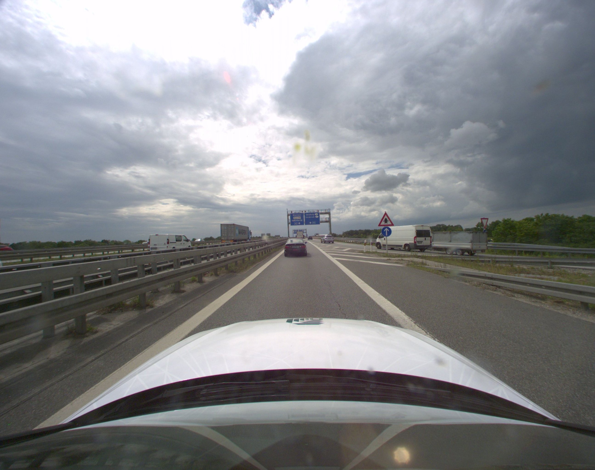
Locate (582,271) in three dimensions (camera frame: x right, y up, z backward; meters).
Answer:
(10.98, -1.48, -8.72)

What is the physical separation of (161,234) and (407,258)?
19.4 m

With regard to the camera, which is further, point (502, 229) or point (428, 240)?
point (502, 229)

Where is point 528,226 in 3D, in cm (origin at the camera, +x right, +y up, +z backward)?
(5574, 167, -5471)

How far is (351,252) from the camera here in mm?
19122

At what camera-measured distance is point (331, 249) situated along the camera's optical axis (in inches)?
915

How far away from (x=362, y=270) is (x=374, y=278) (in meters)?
1.67

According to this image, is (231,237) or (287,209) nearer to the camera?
(231,237)

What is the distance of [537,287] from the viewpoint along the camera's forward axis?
5.02 metres

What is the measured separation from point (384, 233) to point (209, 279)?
12.6 m

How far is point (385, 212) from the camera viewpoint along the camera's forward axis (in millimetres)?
16412

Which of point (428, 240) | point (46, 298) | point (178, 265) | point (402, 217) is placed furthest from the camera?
point (428, 240)

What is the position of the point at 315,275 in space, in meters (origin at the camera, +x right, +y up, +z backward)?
(0.54, -1.59, -8.55)

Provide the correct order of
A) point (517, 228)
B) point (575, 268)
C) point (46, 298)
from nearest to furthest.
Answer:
point (46, 298) → point (575, 268) → point (517, 228)

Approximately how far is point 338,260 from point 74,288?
1103cm

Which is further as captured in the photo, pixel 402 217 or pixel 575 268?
pixel 402 217

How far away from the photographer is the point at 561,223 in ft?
174

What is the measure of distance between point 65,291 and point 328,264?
371 inches

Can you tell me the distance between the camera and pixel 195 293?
617 centimetres

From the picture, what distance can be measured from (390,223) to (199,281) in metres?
13.5

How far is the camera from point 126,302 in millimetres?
4230

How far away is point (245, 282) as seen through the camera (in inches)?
298

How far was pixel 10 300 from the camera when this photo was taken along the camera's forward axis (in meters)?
3.18
